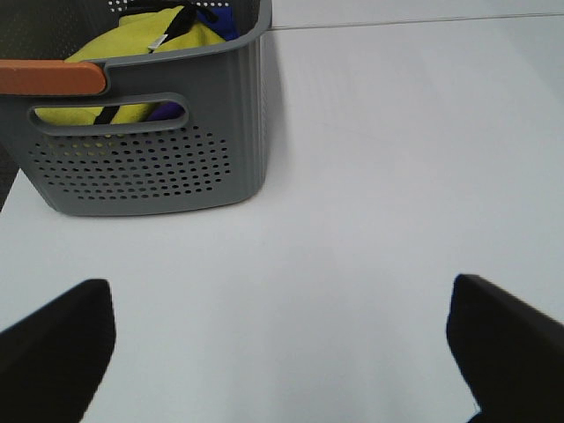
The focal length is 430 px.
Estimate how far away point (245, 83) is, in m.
0.319
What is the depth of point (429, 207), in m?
0.429
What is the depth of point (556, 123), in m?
0.503
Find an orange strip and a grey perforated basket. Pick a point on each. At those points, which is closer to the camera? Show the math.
Orange strip: at (48, 78), depth ~ 28.3 cm
Grey perforated basket: at (151, 159), depth ~ 36.4 cm
Comparison: 28.3 < 36.4
Answer: orange strip
